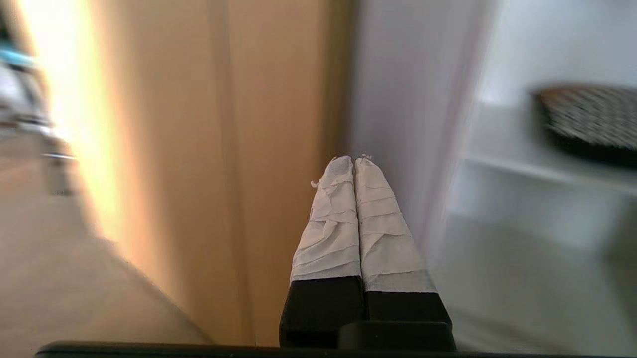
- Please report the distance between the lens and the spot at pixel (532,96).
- 99.0 centimetres
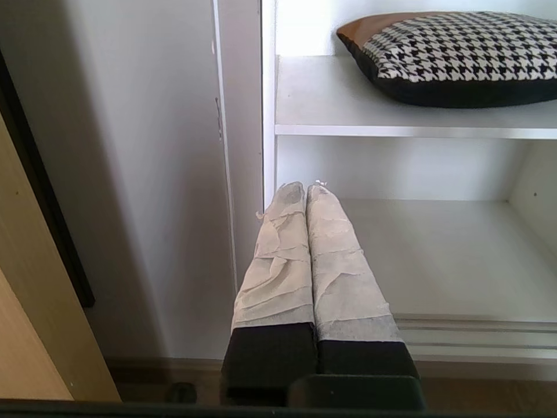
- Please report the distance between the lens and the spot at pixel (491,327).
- 83.9 centimetres
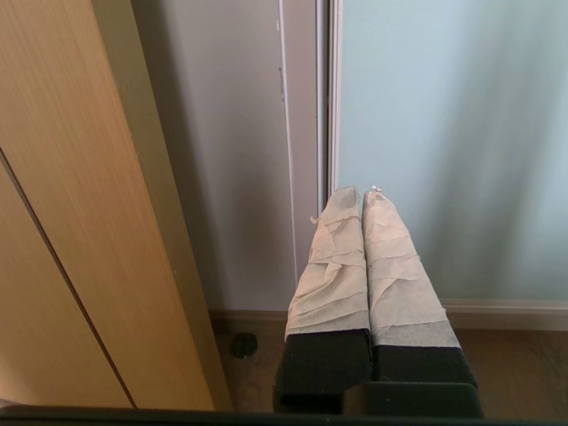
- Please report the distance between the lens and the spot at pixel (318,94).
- 57.2 centimetres
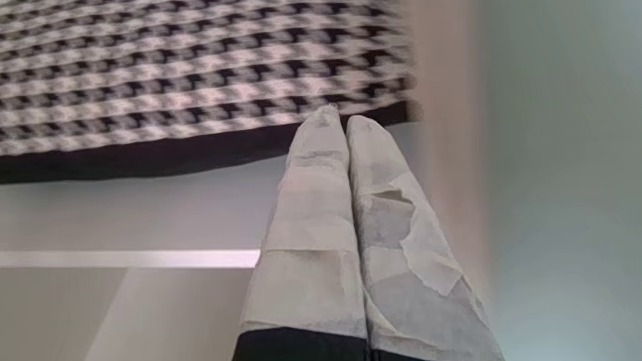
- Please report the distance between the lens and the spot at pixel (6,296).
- 75.5 centimetres
